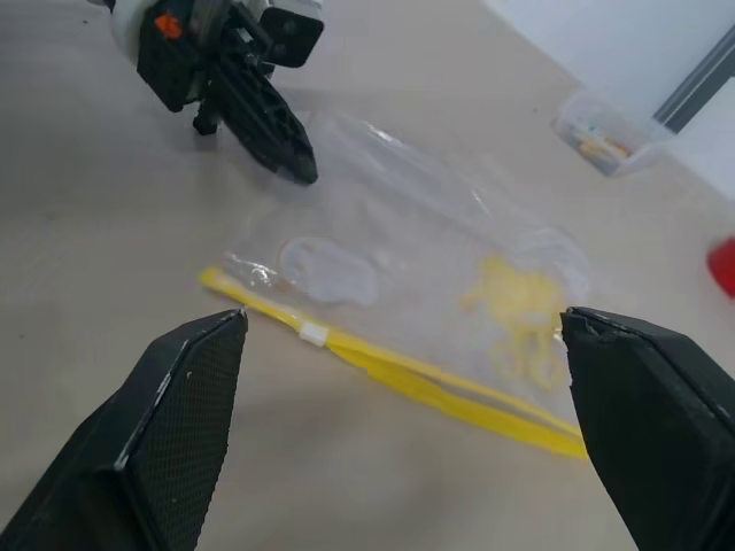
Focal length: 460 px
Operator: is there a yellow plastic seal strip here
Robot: yes
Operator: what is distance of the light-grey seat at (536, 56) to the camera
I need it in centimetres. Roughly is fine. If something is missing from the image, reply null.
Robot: null
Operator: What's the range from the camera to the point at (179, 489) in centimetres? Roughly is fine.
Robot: 7 centimetres
